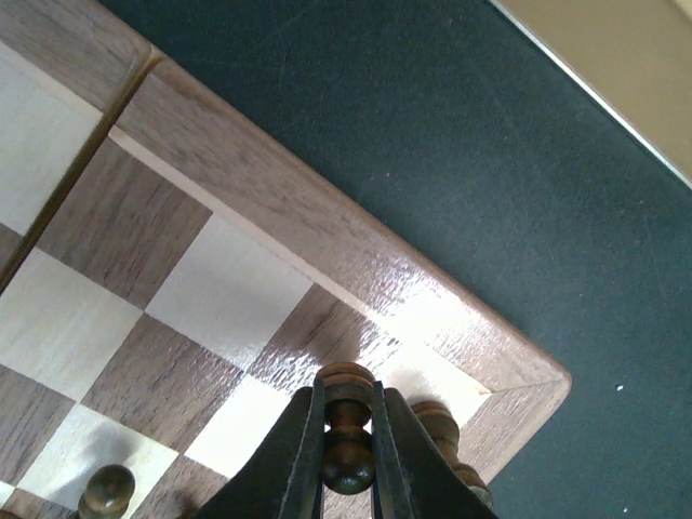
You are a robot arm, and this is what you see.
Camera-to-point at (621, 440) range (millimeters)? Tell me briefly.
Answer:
Around 167 millimetres.
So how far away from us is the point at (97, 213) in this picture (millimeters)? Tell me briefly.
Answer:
I'd estimate 96 millimetres.
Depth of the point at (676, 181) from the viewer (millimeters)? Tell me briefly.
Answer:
The camera is 140 millimetres from the point at (676, 181).
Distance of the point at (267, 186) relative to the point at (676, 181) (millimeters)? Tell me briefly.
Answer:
Roughly 135 millimetres.
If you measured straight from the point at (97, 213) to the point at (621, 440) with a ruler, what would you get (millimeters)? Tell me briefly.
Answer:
Estimated: 198 millimetres.
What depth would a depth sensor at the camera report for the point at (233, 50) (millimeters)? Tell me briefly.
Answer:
Looks like 114 millimetres.
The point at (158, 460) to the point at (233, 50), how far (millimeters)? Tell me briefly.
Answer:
113 millimetres
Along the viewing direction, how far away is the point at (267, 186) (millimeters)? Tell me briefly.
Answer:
Depth: 100 millimetres.
